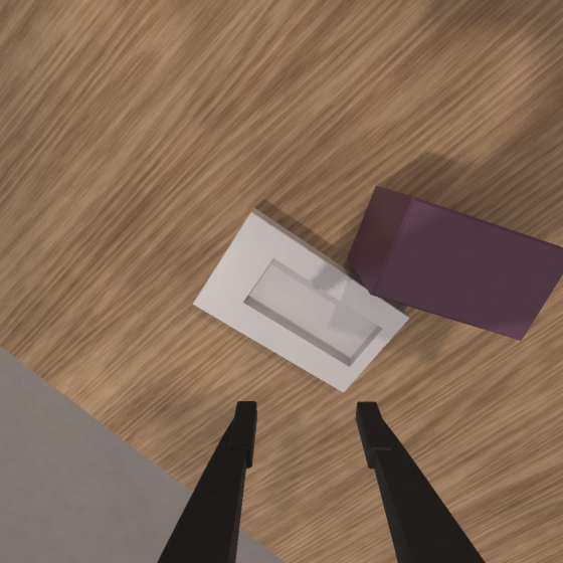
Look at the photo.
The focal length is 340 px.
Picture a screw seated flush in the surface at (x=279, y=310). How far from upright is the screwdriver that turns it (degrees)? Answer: 0
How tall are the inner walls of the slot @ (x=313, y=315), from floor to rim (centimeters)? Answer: 0.7
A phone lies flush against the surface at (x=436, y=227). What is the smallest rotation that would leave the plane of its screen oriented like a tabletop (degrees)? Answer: 0
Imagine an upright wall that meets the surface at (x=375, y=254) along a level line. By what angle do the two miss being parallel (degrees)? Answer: 0
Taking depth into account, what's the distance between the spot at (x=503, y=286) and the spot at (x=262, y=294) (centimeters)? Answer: 11.5
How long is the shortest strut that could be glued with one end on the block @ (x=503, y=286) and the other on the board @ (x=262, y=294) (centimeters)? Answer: 0.6
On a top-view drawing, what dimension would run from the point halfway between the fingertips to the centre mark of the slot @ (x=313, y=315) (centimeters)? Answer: 0.9
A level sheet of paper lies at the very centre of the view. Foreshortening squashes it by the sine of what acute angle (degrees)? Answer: 70
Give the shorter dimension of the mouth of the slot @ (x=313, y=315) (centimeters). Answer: 3.1
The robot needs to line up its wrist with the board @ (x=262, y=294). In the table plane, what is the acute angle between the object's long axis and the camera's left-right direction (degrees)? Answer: 34
